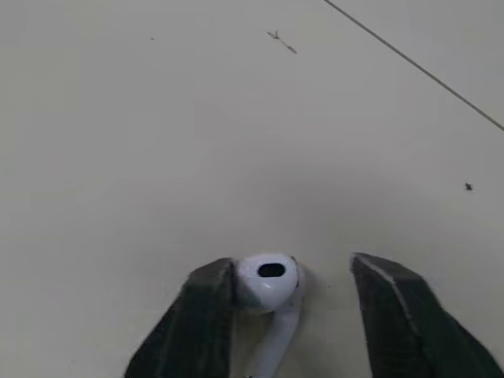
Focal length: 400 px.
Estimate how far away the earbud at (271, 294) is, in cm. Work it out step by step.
Physical span ≈ 2.8 cm
Edge pixels: (269, 255), (276, 369)
Apparent span = √((276 − 269)² + (369 − 255)²) = 114 px
Depth = focal length × physical span / apparent span = 400 × 2.8 / 114 = 9.8 cm
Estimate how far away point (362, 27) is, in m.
0.145
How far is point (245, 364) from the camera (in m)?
0.098
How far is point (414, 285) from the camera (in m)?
0.075
